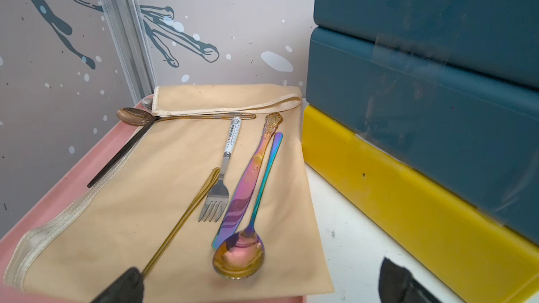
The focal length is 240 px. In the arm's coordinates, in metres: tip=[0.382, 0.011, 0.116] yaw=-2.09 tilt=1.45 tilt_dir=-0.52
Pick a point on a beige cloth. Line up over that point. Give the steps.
Beige cloth: at (105, 236)
Going straight down, the gripper lands: below the image
Gap right in the image ~ -0.142 m
Gap up in the image ~ 0.086 m
Image right, in the arm's axes = (cos(yaw), sin(yaw)) = (cos(-2.09), sin(-2.09)) = (-0.496, -0.868)
Image up, in the arm's axes = (-sin(yaw), cos(yaw)) = (0.868, -0.496)
Move = gap right * image right + gap up * image up = -0.142 * (-0.496, -0.868) + 0.086 * (0.868, -0.496) = (0.145, 0.081) m
New position = tip + move = (0.382, 0.011) + (0.145, 0.081) = (0.527, 0.092) m
Distance to move = sqrt(0.145**2 + 0.081**2) = 0.166 m
Lined up before the move (within 0.02 m)? 0.166 >= 0.02, so no
